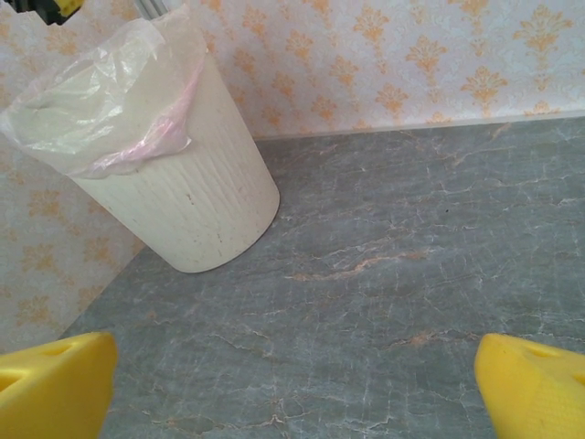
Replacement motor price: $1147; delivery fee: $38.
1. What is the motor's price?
$1147
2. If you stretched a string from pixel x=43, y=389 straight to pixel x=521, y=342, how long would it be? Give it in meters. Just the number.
0.103
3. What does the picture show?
A pale bin with a clear plastic liner stands on a grey marbled surface by a wall with an orange floral pattern, with two yellow gripper fingers at the lower edges.
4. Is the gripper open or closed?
Open
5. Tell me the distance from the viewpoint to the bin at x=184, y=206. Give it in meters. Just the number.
0.450
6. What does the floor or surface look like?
It is a dark grey, marble-patterned surface with pale and brownish veins.
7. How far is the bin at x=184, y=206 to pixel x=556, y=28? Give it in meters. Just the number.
0.499
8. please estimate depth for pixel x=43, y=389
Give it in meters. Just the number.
0.068
